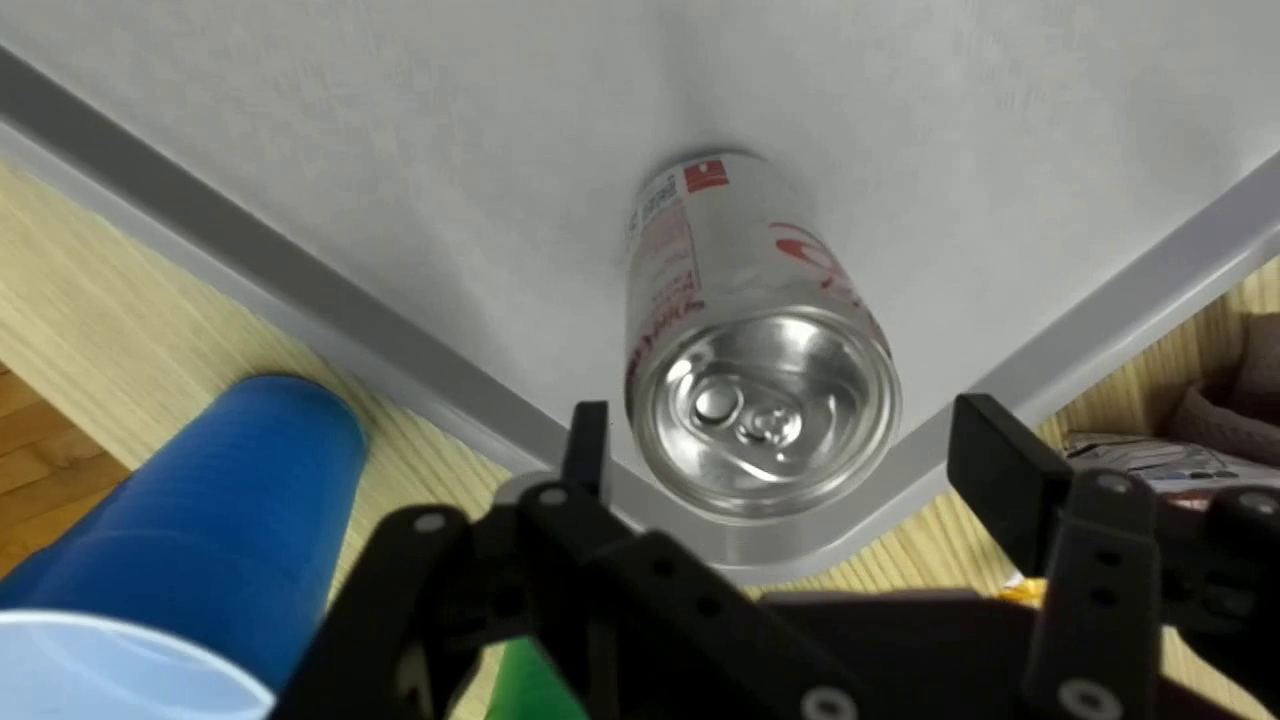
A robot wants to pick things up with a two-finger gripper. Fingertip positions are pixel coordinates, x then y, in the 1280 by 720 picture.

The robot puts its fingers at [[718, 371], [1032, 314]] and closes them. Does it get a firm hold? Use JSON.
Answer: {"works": false, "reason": "finger_hits_object"}

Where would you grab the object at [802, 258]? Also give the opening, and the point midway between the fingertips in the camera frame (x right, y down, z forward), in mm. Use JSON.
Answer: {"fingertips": [[590, 384], [911, 302]], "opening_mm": 77, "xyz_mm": [23, -2, 172]}

